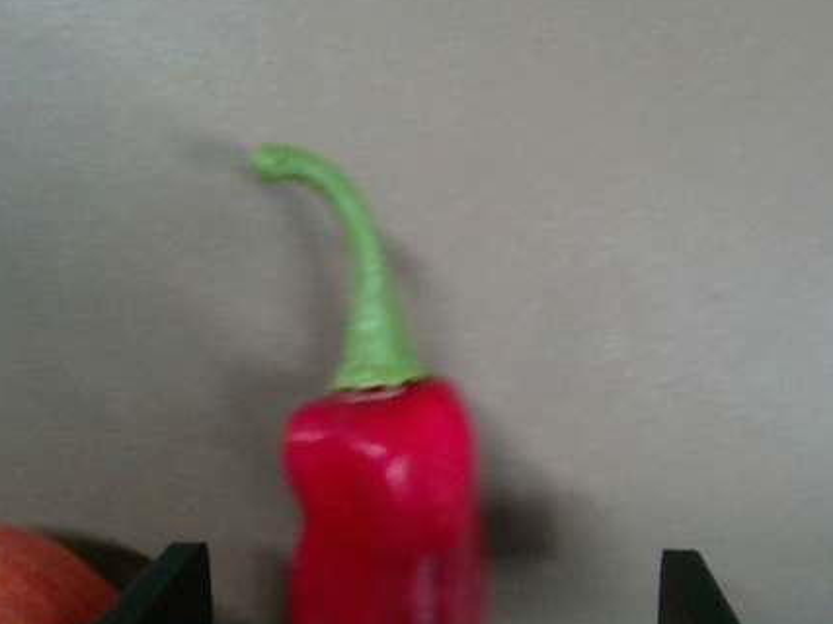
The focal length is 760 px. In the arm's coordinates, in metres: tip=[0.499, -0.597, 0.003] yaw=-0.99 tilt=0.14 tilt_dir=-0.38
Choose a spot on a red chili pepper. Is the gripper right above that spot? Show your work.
Red chili pepper: at (387, 576)
Spot straight below the gripper: (438, 592)
Error right in the image ~ -0.010 m
Error up in the image ~ 0.017 m
Image right, in the arm's axes = (cos(yaw), sin(yaw)) = (cos(-0.99), sin(-0.99)) = (0.549, -0.836)
Image up, in the arm's axes = (-sin(yaw), cos(yaw)) = (0.836, 0.549)
Move = error right * image right + error up * image up = -0.010 * (0.549, -0.836) + 0.017 * (0.836, 0.549) = (0.009, 0.018) m
Target = tip + move = (0.499, -0.597) + (0.009, 0.018) = (0.508, -0.579) m
Length of the move = sqrt(0.009**2 + 0.018**2) = 0.02012 m
Lined up (within 0.02 m)? 0.02012 >= 0.02, so no
